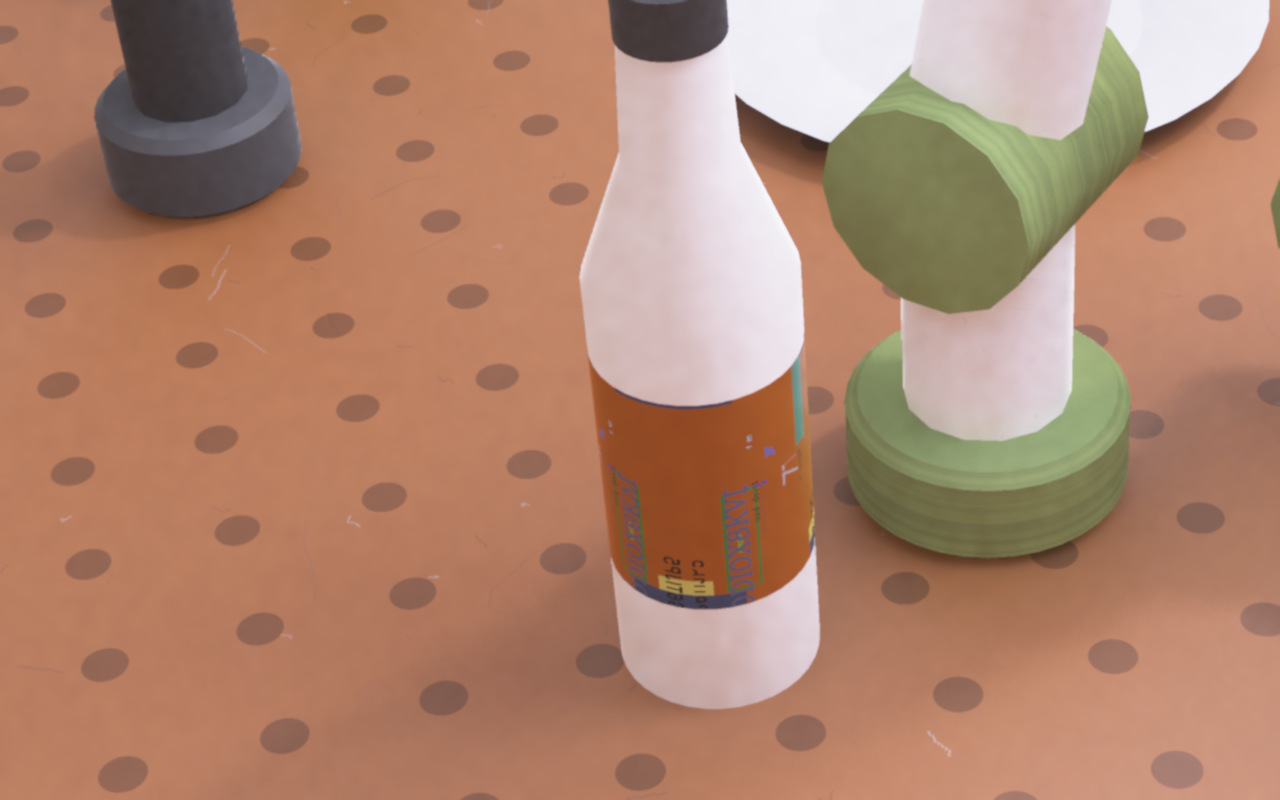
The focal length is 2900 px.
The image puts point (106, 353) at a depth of 1005 millimetres.
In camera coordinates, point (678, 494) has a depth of 797 millimetres.
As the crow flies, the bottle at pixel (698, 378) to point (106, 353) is 309 millimetres.
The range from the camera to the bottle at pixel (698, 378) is 770 millimetres.
